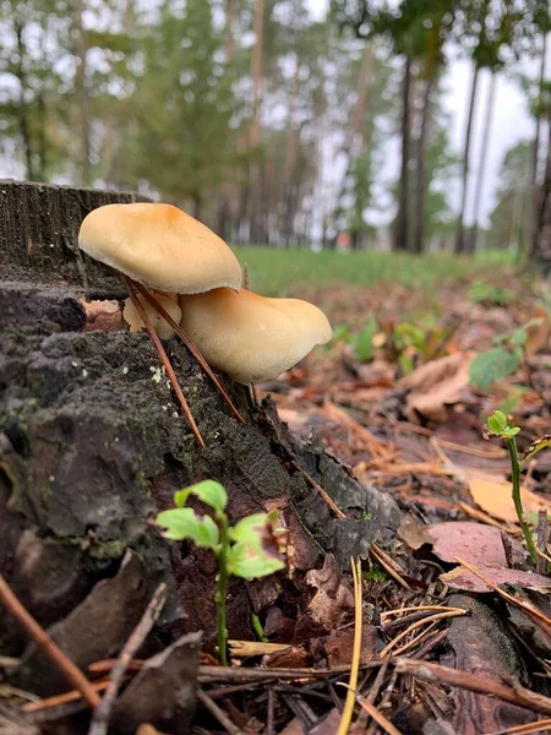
Operator: From the spot at pixel column 131, row 339, how far is the small green plant seen at column 223, row 542?
Robot: 0.060 m
Operator: What distance is the spot at pixel column 101, row 354 from the camera at?
Robot: 0.222 m
Operator: If I'm looking through this camera, how far away is the cluster of mushrooms?
Robot: 0.232 m
